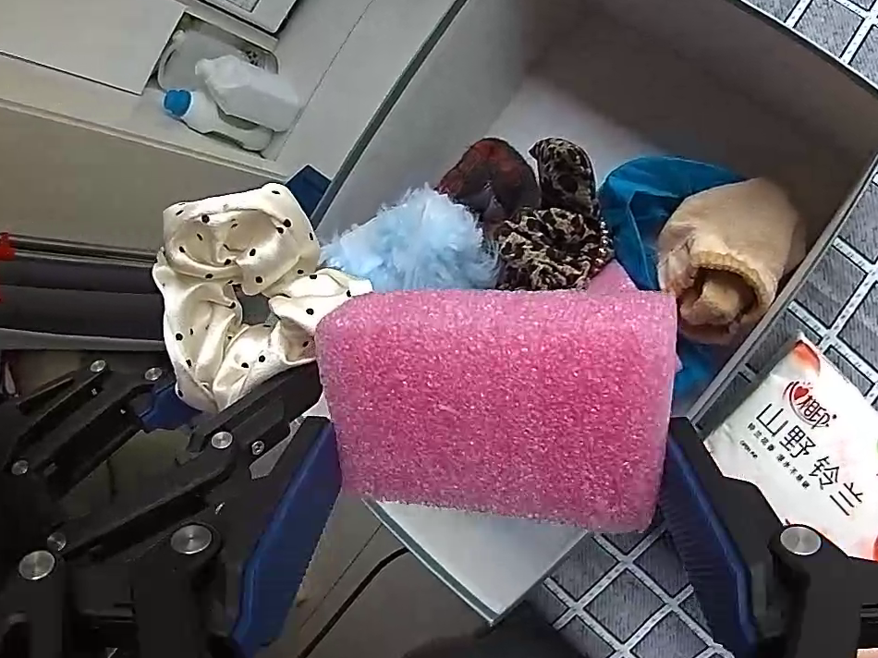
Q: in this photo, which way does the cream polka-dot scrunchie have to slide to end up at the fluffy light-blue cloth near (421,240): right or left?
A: right
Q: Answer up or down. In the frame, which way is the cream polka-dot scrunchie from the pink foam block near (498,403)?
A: up
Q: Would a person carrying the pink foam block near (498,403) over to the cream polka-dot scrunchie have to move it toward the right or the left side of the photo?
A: left
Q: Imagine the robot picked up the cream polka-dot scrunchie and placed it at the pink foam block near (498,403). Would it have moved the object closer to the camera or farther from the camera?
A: closer
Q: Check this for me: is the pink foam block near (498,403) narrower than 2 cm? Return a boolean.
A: false
